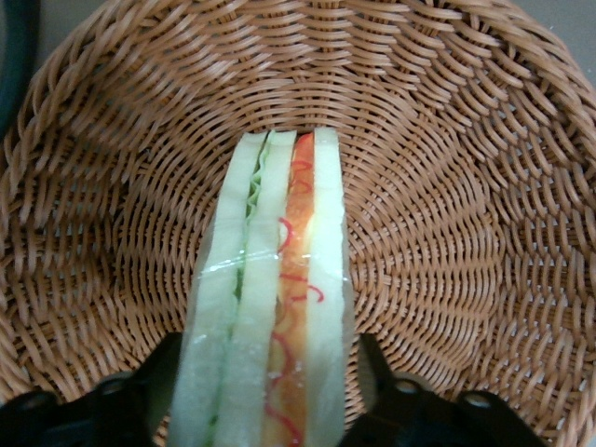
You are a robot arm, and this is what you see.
(1) What's the distance between the gripper's fingertips and the basket at (460, 107) in millimeters? Format: JSON
Solution: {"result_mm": 148}
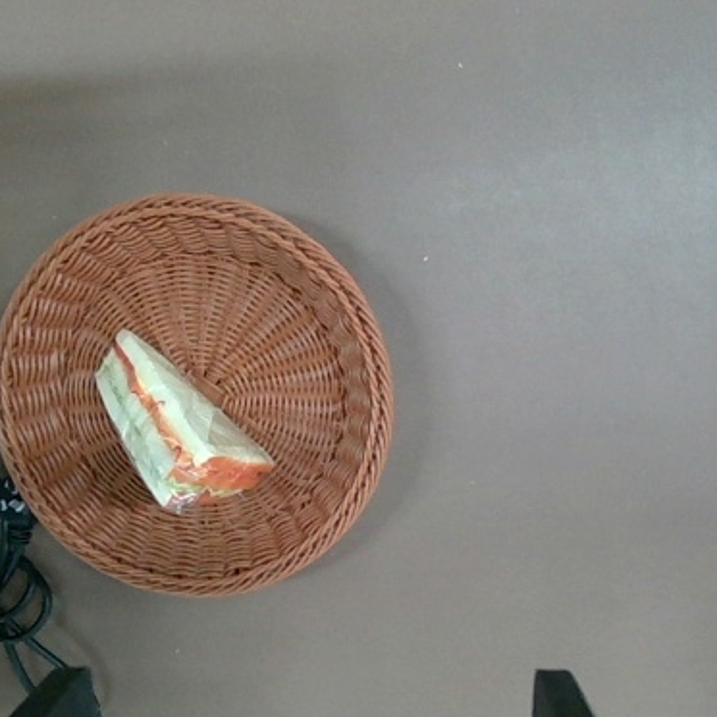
(2) What's the distance between the gripper's fingertips and the sandwich at (187, 450) in millimeters? Format: JSON
Solution: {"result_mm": 337}
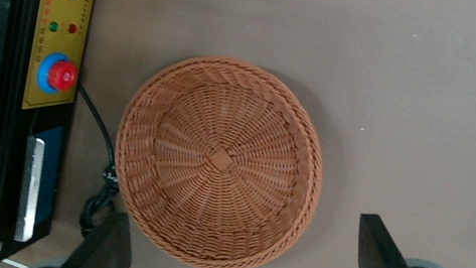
(3) What's the distance between the gripper's fingertips and the basket at (220, 164) in millimeters? Format: JSON
Solution: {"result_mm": 406}
